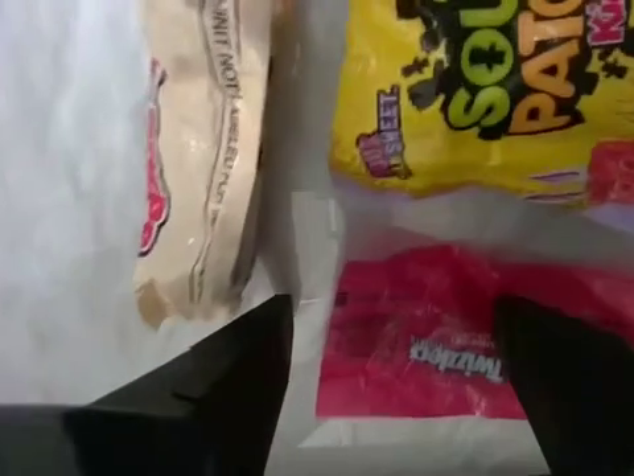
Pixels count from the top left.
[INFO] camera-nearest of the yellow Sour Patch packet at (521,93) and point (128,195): The yellow Sour Patch packet at (521,93).
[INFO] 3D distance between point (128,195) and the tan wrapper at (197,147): 33 millimetres.
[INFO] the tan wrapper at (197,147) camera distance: 71 millimetres.
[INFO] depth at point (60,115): 89 millimetres.
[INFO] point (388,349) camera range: 103 millimetres.
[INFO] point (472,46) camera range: 65 millimetres.
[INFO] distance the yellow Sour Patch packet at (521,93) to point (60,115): 87 millimetres.
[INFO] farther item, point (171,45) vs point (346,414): Point (346,414).
